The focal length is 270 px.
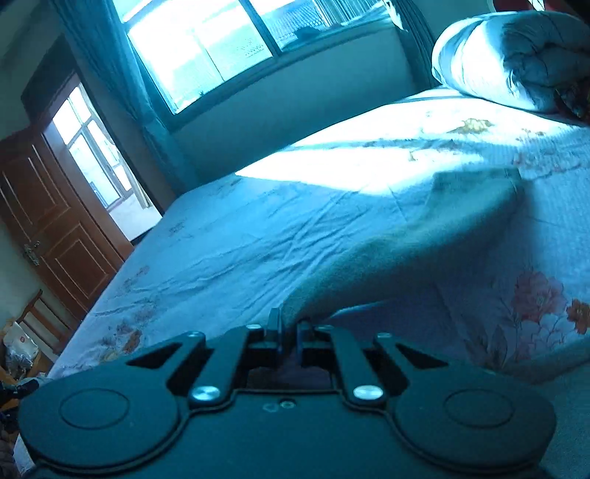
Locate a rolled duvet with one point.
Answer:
(516, 55)

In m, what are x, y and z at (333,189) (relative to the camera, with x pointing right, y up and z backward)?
(0.087, 0.123, -0.527)

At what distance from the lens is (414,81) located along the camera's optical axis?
50.88 inches

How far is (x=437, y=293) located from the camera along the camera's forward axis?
0.708ft

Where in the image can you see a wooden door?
[45, 228]

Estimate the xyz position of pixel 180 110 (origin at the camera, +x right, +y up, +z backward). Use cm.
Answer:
(-72.9, 94.2, -155.6)

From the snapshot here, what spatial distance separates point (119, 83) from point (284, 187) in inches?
58.43

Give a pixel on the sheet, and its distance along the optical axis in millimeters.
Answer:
[257,235], 520 millimeters

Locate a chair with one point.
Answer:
[40, 320]

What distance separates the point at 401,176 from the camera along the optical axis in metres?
0.442

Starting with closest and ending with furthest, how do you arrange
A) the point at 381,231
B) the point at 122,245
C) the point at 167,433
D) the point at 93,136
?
the point at 167,433, the point at 381,231, the point at 122,245, the point at 93,136

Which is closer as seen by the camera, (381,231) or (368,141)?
(381,231)

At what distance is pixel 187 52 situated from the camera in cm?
143.0

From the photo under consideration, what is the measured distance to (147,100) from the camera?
4.512 feet

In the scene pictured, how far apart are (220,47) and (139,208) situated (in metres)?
2.844

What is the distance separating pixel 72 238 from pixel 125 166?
72.43 inches

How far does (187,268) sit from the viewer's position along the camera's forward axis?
57.9cm

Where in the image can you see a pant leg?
[423,250]

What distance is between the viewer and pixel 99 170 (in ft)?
11.000

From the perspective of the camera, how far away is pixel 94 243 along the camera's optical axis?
196.9cm

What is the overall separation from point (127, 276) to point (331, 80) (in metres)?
1.424

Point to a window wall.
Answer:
[257,92]
